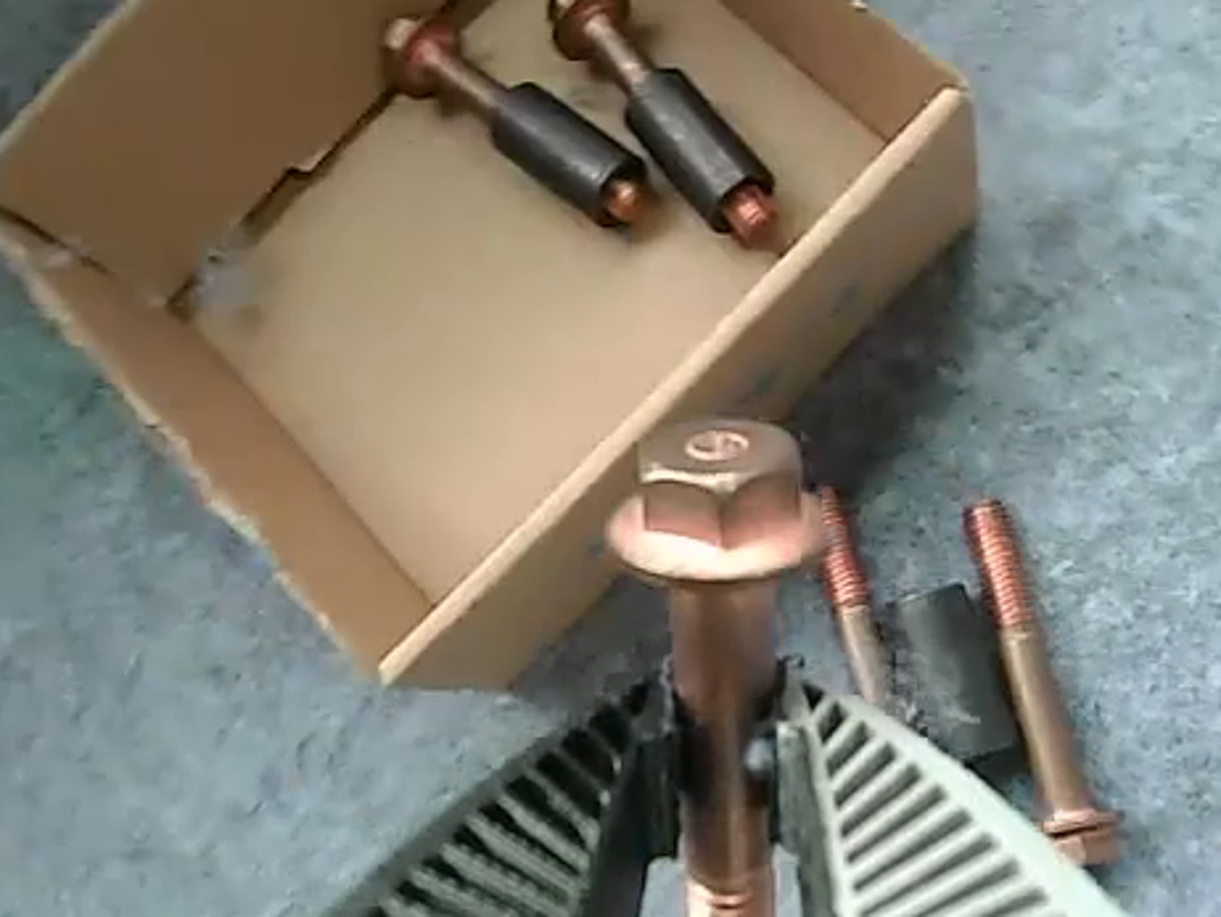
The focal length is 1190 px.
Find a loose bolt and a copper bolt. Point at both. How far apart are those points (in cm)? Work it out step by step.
Loose bolt: pixel (1024, 669), depth: about 23.4 cm
Copper bolt: pixel (712, 513), depth: about 11.1 cm
Gap in the image plane: about 6.4 cm
Depth gap = 23.4 - 11.1 = 12.3 cm
Distance = sqrt(gap in the image plane^2 + depth gap^2) = sqrt(6.4^2 + 12.3^2) = 13.9 cm
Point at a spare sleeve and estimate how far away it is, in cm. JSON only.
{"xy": [950, 669], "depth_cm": 23.2}
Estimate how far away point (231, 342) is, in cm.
29.4
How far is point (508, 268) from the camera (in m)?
0.280
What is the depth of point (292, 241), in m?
0.293
